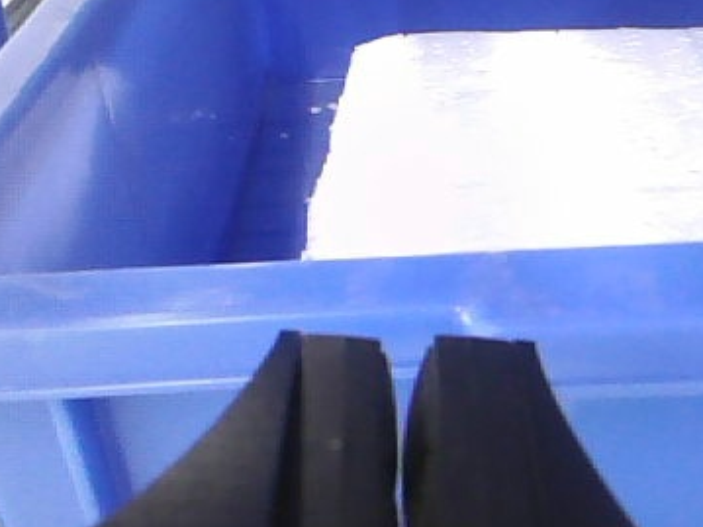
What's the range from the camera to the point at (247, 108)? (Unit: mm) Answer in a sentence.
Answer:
Looking through the camera, the point at (247, 108) is about 547 mm away.
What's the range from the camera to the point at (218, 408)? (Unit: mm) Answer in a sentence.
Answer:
Looking through the camera, the point at (218, 408) is about 188 mm away.
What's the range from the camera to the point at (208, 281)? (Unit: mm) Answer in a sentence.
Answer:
Looking through the camera, the point at (208, 281) is about 168 mm away.
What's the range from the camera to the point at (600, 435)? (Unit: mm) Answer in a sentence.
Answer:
Looking through the camera, the point at (600, 435) is about 186 mm away.
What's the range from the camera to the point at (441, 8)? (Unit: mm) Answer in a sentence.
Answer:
Looking through the camera, the point at (441, 8) is about 602 mm away.
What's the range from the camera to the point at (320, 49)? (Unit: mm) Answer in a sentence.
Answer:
Looking through the camera, the point at (320, 49) is about 617 mm away.
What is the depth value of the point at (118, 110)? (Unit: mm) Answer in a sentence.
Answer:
From where the picture was taken, the point at (118, 110) is about 315 mm away.
